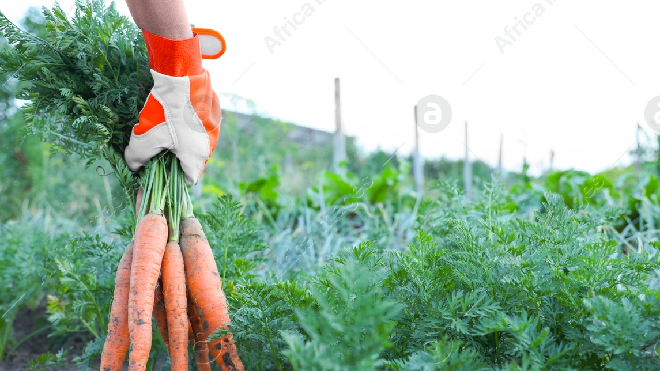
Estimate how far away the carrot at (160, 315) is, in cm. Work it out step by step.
Edge pixels: (159, 280), (168, 351)
Real size ≈ 7.1 cm
Size in the image = √((168 − 159)² + (351 − 280)²) = 72 px
Focal length ≈ 1040 px
Distance from the camera = focal length × real size / size in the image = 1040 × 7.1 / 72 = 102.6 cm
